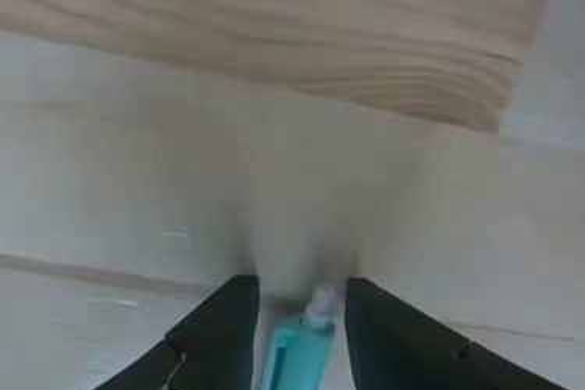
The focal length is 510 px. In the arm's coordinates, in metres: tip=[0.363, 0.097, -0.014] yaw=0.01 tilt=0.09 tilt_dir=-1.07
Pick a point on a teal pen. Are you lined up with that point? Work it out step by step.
Teal pen: at (303, 333)
Spot straight below the gripper: (299, 295)
Offset right in the picture ≈ 0.001 m
Offset up in the picture ≈ -0.008 m
Picture right, in the arm's axes = (cos(yaw), sin(yaw)) = (cos(0.01), sin(0.01)) = (1.000, 0.010)
Picture up, in the arm's axes = (-sin(yaw), cos(yaw)) = (-0.010, 1.000)
Move = offset right · picture right + offset up · picture up = 0.001 · (1.000, 0.010) + (-0.008) · (-0.010, 1.000) = (0.001, -0.008) m
New position = tip + move = (0.363, 0.097) + (0.001, -0.008) = (0.364, 0.089) m
Distance to move = √(0.001² + (-0.008)²) = 0.008 m
Lined up (within 0.02 m)? 0.008 < 0.02, so yes
